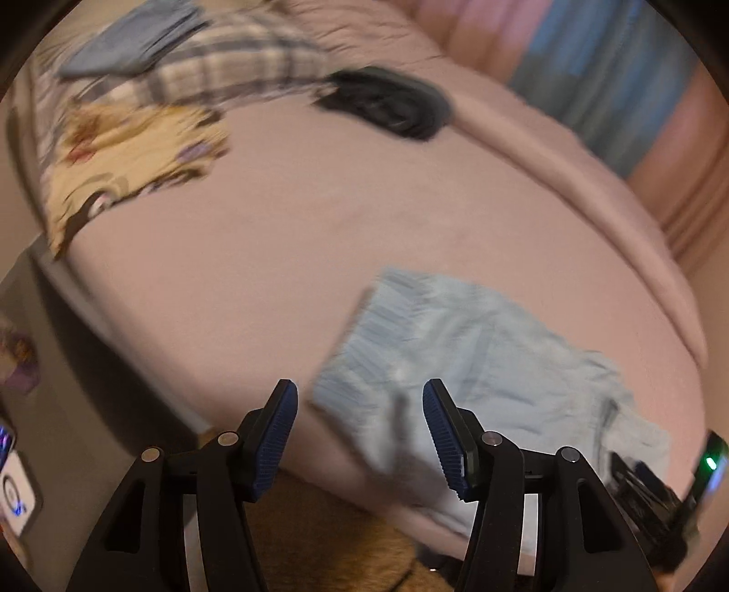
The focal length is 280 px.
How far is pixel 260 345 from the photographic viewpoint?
0.559ft

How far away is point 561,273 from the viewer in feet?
1.029

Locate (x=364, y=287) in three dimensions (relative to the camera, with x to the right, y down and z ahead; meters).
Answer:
(0.001, -0.020, 0.213)

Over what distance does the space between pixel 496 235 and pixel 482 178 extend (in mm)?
156

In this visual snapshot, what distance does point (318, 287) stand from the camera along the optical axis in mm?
203

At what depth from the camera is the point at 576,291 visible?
30.5 centimetres

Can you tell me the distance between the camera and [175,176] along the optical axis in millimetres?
218

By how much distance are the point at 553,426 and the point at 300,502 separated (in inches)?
7.22

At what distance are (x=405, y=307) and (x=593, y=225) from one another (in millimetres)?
650

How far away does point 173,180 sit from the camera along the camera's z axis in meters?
0.219

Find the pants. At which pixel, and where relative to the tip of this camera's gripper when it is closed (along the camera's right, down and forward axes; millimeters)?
[478,364], offset (76, -1, 43)

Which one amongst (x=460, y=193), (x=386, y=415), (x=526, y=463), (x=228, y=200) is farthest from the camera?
(x=460, y=193)

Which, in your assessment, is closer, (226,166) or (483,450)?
(483,450)

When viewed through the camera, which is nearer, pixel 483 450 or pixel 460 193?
pixel 483 450

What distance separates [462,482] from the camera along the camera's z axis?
0.065 metres

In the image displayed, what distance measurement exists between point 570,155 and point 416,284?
872 mm

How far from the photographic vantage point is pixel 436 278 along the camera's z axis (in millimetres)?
176

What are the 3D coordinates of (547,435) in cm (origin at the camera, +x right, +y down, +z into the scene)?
(13.4, 8.9, 15.9)
